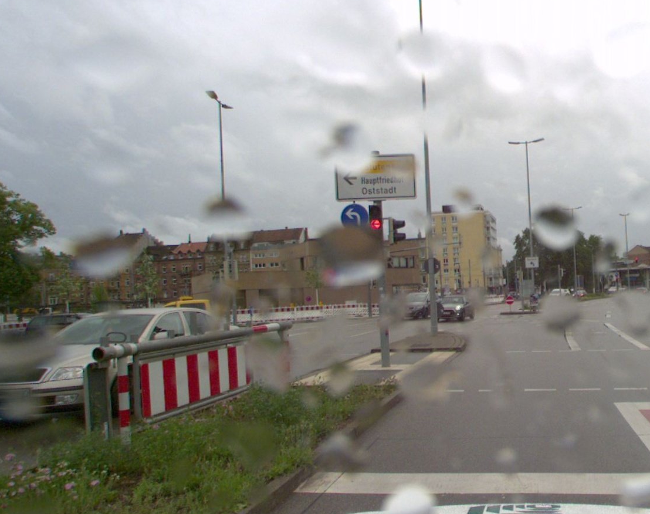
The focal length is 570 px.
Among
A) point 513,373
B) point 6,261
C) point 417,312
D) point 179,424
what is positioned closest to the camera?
point 179,424

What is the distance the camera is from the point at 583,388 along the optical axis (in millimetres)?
8061

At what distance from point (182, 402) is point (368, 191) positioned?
702cm

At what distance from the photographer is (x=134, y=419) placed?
5.89 metres

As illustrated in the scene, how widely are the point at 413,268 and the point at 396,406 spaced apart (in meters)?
58.2

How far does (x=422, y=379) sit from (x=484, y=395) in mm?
2095

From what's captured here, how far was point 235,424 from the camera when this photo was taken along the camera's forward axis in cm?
620

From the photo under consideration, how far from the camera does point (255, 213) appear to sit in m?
12.6

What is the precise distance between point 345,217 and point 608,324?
15959mm

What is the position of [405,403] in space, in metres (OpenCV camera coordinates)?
(1.14, 2.03, 7.97)

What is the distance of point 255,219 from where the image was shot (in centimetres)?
1264

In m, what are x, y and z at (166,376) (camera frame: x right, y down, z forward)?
(-1.50, 1.23, 6.61)

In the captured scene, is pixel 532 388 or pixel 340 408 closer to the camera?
pixel 340 408

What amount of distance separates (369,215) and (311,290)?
48.4m

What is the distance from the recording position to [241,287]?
191ft

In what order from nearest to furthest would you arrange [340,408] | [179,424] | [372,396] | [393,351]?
[179,424] → [340,408] → [372,396] → [393,351]

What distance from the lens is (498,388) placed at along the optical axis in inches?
339

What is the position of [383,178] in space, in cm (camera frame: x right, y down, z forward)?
(133, -167, 1249)

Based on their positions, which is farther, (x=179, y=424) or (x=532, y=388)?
(x=532, y=388)

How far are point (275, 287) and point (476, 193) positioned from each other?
159 feet

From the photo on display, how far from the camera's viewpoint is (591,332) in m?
18.8

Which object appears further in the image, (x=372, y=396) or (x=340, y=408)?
(x=372, y=396)

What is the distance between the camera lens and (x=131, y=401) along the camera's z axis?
5.99 metres
